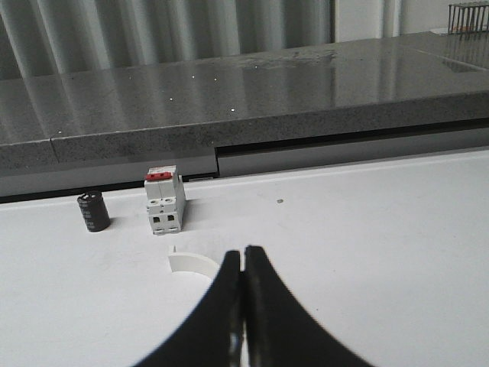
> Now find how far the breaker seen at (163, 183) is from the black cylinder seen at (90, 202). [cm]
10.1 centimeters.
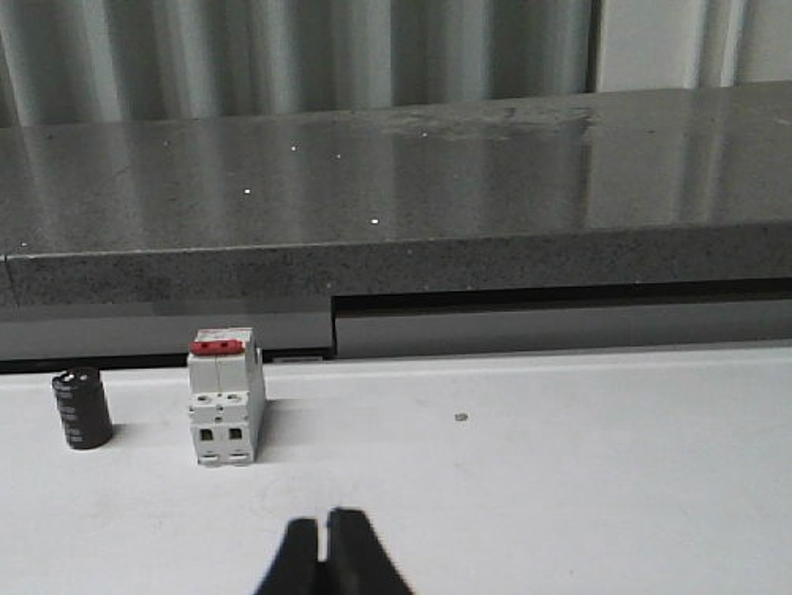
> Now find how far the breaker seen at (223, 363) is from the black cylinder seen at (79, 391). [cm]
9.8 centimeters.
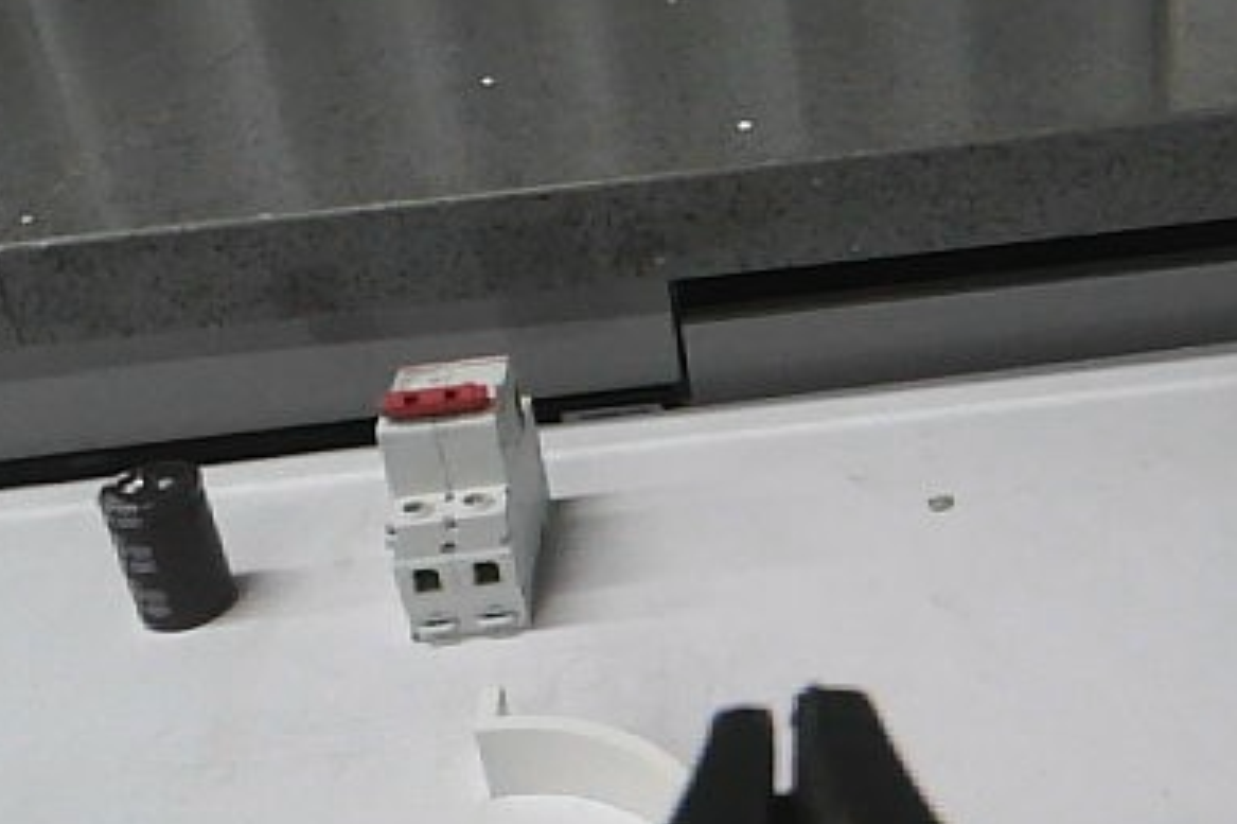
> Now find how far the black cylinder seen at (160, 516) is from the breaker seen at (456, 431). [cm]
9.9 centimeters.
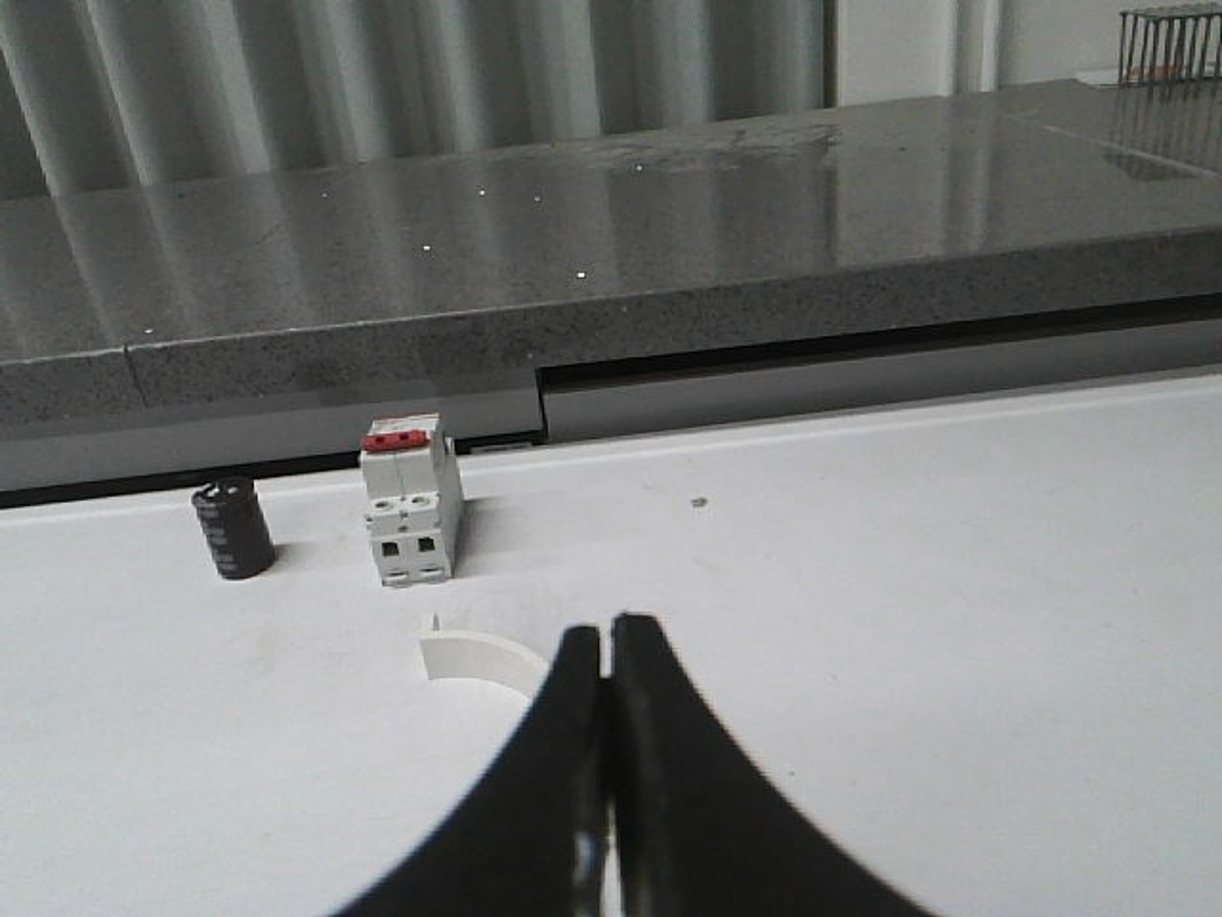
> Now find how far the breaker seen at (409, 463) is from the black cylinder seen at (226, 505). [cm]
10.0 centimeters.
